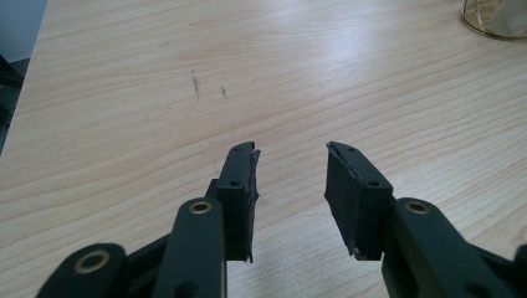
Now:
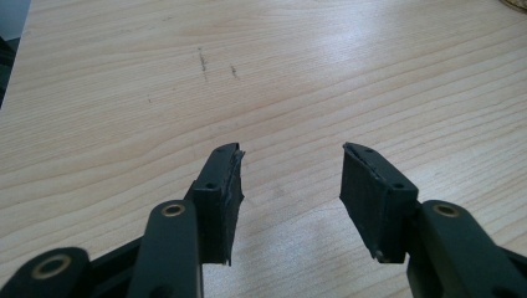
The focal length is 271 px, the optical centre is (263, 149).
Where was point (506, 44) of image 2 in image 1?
[469, 64]
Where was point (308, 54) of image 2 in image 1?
[292, 75]
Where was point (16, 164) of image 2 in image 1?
[22, 179]
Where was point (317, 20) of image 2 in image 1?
[301, 44]
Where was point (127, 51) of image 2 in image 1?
[126, 74]
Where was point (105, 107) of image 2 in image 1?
[105, 126]
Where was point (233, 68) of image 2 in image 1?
[223, 89]
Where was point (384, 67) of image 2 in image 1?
[360, 86]
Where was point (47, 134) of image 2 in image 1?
[52, 151]
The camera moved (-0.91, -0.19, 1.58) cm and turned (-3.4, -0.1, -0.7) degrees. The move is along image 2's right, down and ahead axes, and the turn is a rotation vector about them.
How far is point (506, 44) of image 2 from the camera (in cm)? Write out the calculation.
In image 1: (469, 64)
Lens distortion: small
Corrected for the turn = (469, 64) rotated by (3.4, 0.1, 0.7) degrees = (475, 48)
Shift in x = 475 − 506 = -31 px
Pixels from centre = 475 − 263 = 212 px
Depth = (focal length × move right − pixels from centre × move ahead) / shift = (271 × (-0.91) − 212 × 1.58) / (-31) = (-246.61 − 334.96) / (-31) = -581.57 / (-31) = 18.8 cm
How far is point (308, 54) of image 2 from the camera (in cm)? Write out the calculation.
In image 1: (292, 75)
Lens distortion: small
Corrected for the turn = (292, 75) rotated by (3.4, 0.1, 0.7) degrees = (294, 58)
Shift in x = 294 − 308 = -14 px
Pixels from centre = 294 − 263 = 31 px
Depth = (focal length × move right − pixels from centre × move ahead) / shift = (271 × (-0.91) − 31 × 1.58) / (-14) = (-246.61 − 48.98) / (-14) = -295.59 / (-14) = 21.1 cm
